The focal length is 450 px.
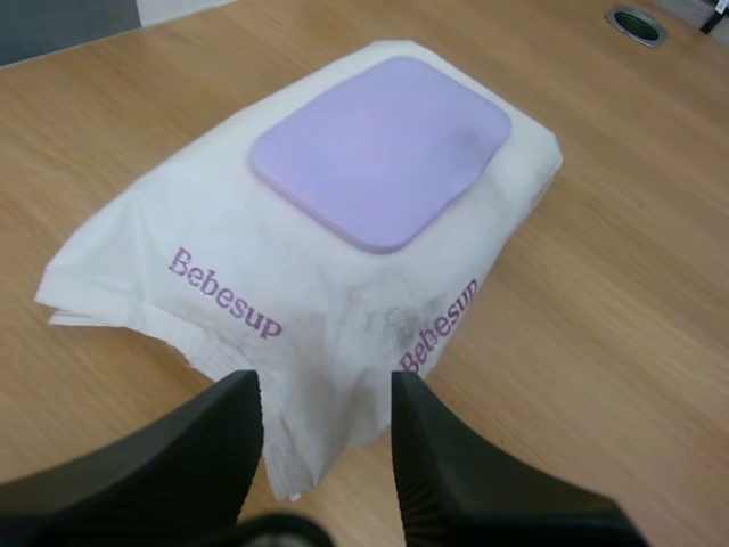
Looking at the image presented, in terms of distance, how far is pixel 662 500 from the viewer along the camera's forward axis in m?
0.209

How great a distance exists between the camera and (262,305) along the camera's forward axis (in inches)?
5.51

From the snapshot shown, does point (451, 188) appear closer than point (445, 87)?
Yes

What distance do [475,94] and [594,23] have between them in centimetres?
38.3

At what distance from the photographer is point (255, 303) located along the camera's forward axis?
140mm

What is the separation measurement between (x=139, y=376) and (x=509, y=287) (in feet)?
0.628

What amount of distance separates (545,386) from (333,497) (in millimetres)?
119

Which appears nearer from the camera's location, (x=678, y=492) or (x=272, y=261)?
(x=272, y=261)

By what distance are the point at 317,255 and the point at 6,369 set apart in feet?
0.434

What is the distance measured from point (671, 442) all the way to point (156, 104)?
0.339m

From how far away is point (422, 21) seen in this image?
0.386 m

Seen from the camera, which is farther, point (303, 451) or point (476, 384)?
point (476, 384)

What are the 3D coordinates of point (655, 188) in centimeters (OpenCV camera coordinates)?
(22.1, -6.6, 34.3)

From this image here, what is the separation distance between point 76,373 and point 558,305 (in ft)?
0.788

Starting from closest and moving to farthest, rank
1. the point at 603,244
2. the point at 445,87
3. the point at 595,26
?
the point at 445,87 → the point at 603,244 → the point at 595,26

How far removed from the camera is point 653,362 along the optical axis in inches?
9.87

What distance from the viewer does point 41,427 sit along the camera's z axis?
161mm

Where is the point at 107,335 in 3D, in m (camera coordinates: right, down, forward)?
(-0.111, 0.026, 0.184)

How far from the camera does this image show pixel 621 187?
1.088 feet

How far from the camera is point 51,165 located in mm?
219

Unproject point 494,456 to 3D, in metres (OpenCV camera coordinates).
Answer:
(0.020, 0.030, 0.071)

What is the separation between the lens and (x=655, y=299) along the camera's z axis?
279mm

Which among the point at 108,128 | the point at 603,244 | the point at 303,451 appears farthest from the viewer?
the point at 603,244
